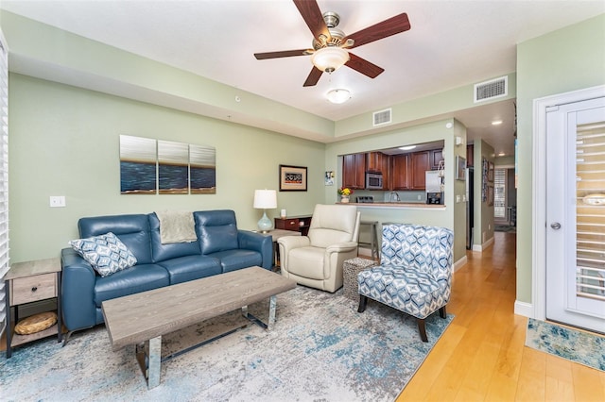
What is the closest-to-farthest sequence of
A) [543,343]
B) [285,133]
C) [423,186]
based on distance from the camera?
[543,343]
[285,133]
[423,186]

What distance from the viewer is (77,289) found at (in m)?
2.13

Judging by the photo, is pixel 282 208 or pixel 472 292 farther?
pixel 282 208

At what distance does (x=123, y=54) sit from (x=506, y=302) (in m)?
4.79

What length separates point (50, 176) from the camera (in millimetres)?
2643

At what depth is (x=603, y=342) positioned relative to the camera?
209cm

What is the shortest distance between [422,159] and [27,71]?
271 inches

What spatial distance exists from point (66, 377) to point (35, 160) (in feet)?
6.77

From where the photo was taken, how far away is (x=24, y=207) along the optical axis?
2.52m

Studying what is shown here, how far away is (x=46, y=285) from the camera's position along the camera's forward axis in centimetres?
209

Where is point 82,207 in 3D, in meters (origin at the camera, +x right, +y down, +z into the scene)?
(-2.39, 0.07, 2.85)

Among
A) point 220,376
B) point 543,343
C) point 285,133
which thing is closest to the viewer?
point 220,376

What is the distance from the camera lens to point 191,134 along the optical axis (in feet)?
12.1

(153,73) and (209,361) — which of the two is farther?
(153,73)

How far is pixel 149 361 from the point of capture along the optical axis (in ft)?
5.27

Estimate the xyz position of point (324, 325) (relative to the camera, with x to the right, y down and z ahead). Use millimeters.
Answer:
(203, 1137, 2398)

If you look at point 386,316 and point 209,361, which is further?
point 386,316

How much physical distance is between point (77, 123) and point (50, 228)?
1.13m

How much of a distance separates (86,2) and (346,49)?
2.03m

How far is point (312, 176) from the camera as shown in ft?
17.9

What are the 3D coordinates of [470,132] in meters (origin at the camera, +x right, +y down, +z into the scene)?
(3.09, -1.26, 4.82)

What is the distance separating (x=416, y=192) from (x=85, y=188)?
6809 mm

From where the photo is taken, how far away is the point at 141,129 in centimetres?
323
